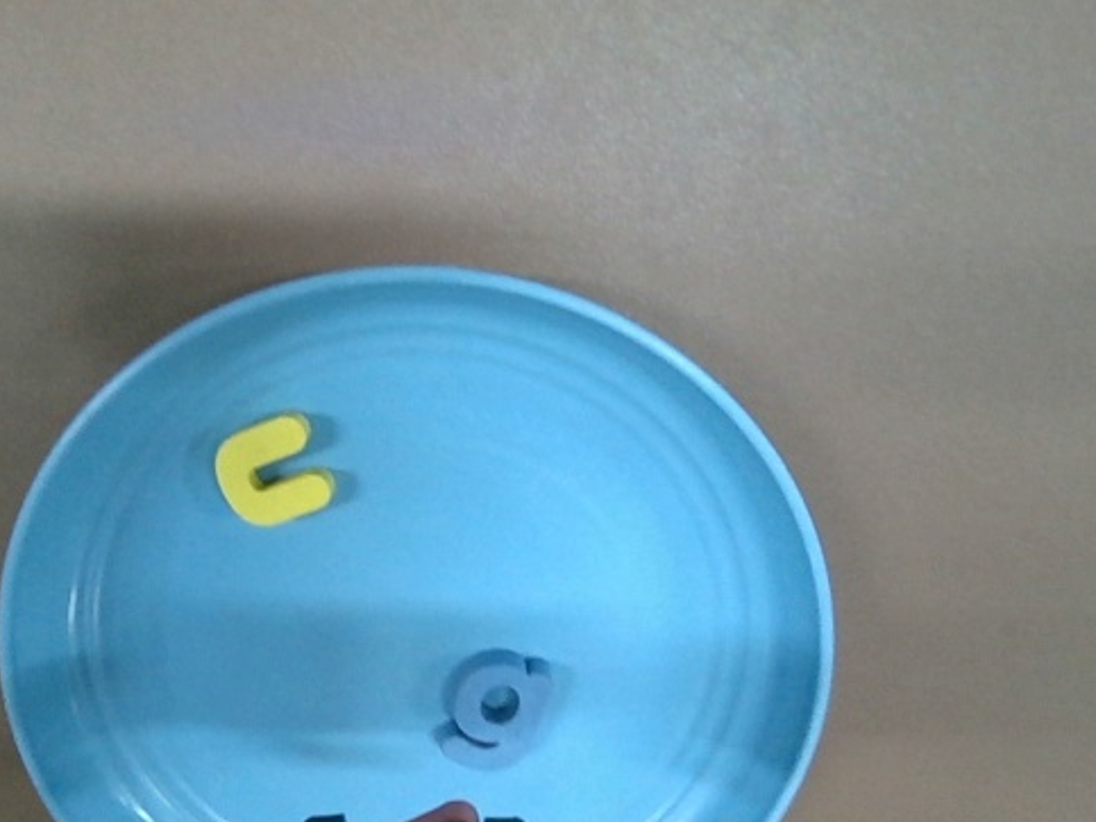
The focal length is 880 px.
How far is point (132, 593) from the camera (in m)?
0.214
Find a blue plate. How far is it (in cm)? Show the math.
Position in the image: (561, 493)
Edges: (4, 591), (832, 616)
Apparent span = √((832 − 4)² + (616 − 591)²) = 828 px
True span ≈ 19.0 cm
Depth = focal length × true span ÷ apparent span = 880 × 19.0 ÷ 828 = 20.2 cm
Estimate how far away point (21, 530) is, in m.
0.192
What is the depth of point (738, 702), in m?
0.227
